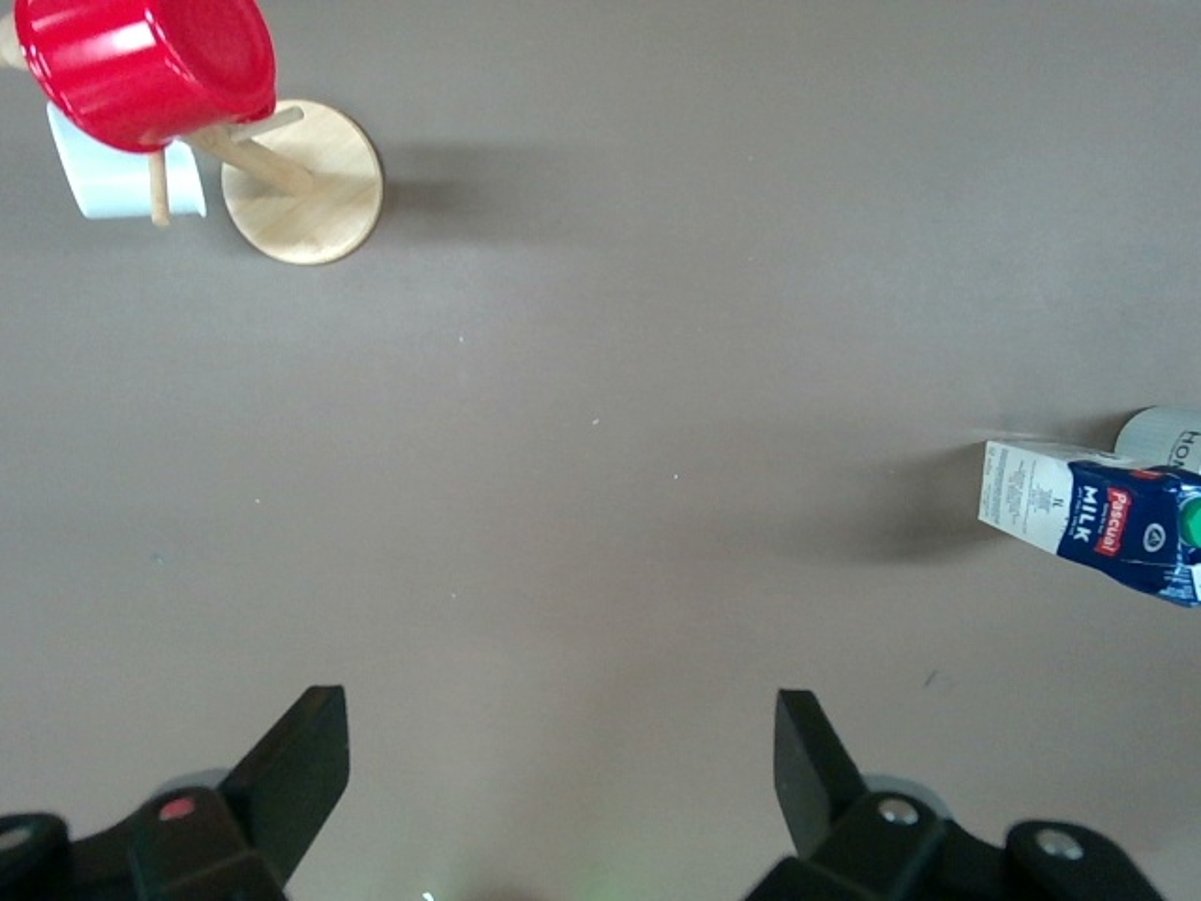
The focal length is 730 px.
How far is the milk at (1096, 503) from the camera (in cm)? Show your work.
Real size ~ 7.9 cm
Endpoints: (1085, 565), (1106, 456)
Size in pixels = sqrt((1106 - 1085)**2 + (565 - 456)**2) = 111 px
Distance = focal length * real size / size in pixels = 730 * 7.9 / 111 = 52.0 cm
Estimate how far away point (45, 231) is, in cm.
58.9
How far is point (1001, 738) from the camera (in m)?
0.67
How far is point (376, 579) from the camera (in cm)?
64.0
